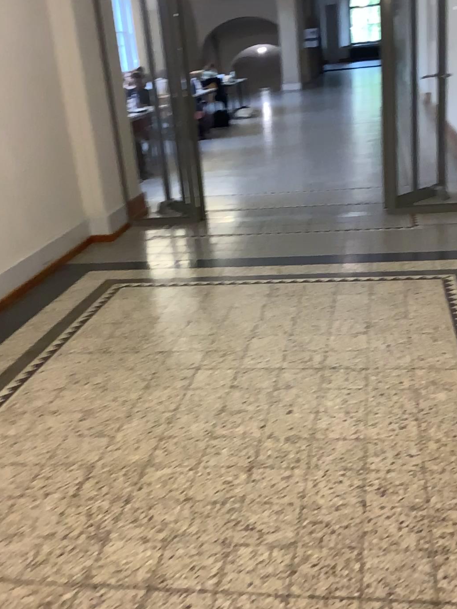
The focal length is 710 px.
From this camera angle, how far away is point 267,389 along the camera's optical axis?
314cm

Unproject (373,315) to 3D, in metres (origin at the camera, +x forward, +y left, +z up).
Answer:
(3.78, -0.78, -0.06)

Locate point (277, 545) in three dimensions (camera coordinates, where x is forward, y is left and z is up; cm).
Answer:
(218, -15, -73)

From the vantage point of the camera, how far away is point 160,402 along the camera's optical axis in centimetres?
313

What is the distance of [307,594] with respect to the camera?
198cm

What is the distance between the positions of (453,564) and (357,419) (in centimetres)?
87

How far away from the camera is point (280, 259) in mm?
4847

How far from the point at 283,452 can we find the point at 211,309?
1.59m

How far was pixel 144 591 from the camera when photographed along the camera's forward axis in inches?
81.0

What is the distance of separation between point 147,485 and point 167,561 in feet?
1.38

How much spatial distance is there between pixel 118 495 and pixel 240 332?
1.42m

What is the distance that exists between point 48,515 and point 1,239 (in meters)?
2.57

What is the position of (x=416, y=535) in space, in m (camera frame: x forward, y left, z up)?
(2.15, -0.57, -0.70)

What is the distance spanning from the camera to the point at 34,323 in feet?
13.8

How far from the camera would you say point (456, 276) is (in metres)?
4.21

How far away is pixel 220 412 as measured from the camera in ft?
9.80

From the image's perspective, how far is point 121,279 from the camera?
15.7ft
